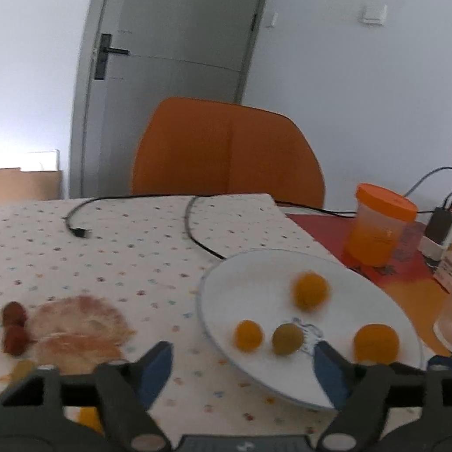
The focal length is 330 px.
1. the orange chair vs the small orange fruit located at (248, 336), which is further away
the orange chair
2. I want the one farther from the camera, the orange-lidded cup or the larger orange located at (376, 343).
the orange-lidded cup
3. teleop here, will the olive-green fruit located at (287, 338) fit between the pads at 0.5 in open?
no
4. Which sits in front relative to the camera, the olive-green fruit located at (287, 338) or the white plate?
the olive-green fruit
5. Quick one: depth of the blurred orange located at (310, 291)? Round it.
12 in
